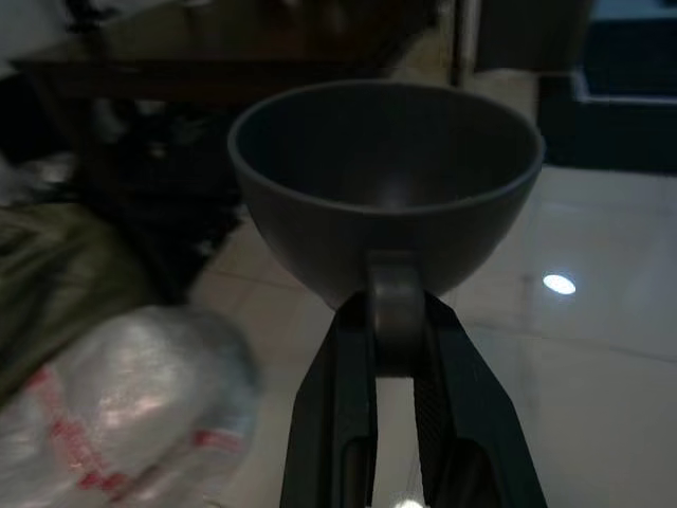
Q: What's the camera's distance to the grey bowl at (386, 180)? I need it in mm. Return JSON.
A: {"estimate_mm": 186}
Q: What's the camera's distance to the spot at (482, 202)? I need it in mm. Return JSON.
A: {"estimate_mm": 101}
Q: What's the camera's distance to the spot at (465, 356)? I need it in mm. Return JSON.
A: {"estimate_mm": 79}
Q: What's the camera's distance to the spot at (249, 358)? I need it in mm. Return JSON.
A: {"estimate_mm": 1005}
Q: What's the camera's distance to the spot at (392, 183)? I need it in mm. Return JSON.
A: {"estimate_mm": 186}
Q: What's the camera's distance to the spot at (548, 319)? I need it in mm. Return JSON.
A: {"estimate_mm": 945}
